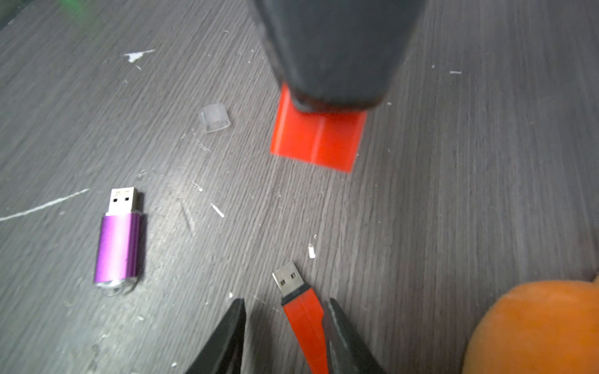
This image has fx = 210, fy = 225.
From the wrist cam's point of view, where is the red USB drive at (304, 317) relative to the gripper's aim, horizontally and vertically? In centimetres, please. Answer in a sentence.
Jog 0.7 centimetres to the right and 0.5 centimetres down.
